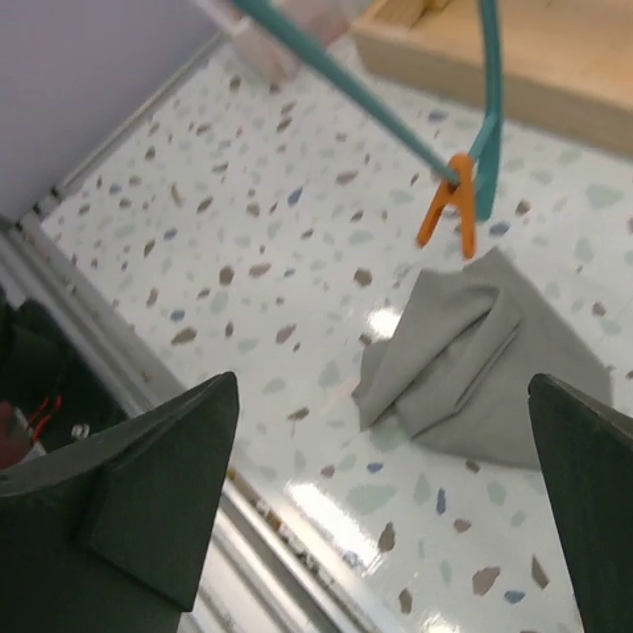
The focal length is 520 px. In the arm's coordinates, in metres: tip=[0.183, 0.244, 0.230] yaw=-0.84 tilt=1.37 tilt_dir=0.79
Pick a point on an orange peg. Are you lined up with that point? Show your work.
Orange peg: pixel (451, 194)
Going straight down, the gripper lands at: (482, 504)
Offset right in the image ≈ 0.012 m (as if seen from straight overhead; perspective puts the point's pixel left of the landing spot)
Offset up in the image ≈ 0.145 m
Image right, in the arm's axes = (cos(yaw), sin(yaw)) = (cos(-0.84), sin(-0.84)) = (0.667, -0.745)
Image up, in the arm's axes = (-sin(yaw), cos(yaw)) = (0.745, 0.667)
Move = offset right * image right + offset up * image up = 0.012 * (0.667, -0.745) + 0.145 * (0.745, 0.667) = (0.116, 0.088) m
New position = tip + move = (0.183, 0.244) + (0.116, 0.088) = (0.299, 0.332) m
Length of the move = sqrt(0.116^2 + 0.088^2) = 0.146 m
Lined up (within 0.02 m)? 0.146 >= 0.02, so no
